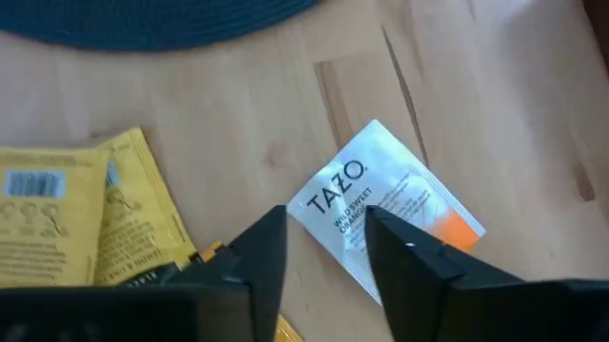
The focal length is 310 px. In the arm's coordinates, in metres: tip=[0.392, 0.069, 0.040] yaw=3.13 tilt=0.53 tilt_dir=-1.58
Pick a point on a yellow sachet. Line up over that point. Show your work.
Yellow sachet: at (51, 179)
Spot straight below the gripper: (322, 223)
Gap right in the image ≈ -0.126 m
Gap up in the image ≈ 0.019 m
Image right, in the arm's axes = (cos(yaw), sin(yaw)) = (cos(3.13), sin(3.13)) = (-1.000, 0.012)
Image up, in the arm's axes = (-sin(yaw), cos(yaw)) = (-0.012, -1.000)
Move = gap right × image right + gap up × image up = -0.126 × (-1.000, 0.012) + 0.019 × (-0.012, -1.000) = (0.126, -0.021) m
Goal = tip + move = (0.392, 0.069) + (0.126, -0.021) = (0.518, 0.048) m
Distance to move = √(0.126² + (-0.021)²) = 0.128 m
Lined up before the move (within 0.02 m)? 0.128 ≥ 0.02, so no
